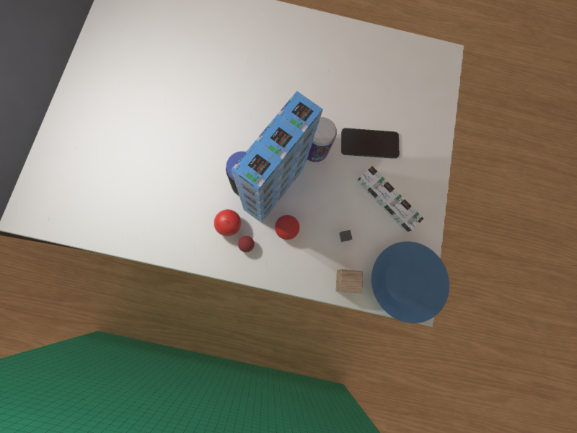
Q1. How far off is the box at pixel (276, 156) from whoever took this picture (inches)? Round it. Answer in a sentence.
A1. From the viewpoint of this photo, the box at pixel (276, 156) is 21 inches away.

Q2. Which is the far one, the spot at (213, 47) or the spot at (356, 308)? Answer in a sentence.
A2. Depth comparison of the spot at (213, 47) and the spot at (356, 308): the farther is the spot at (213, 47).

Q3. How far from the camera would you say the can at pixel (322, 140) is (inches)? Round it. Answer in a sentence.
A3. In this image, the depth of the can at pixel (322, 140) is roughly 29 inches.

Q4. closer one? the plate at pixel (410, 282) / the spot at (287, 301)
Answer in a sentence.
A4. In the depth comparison of the plate at pixel (410, 282) and the spot at (287, 301), the closer one is the plate at pixel (410, 282).

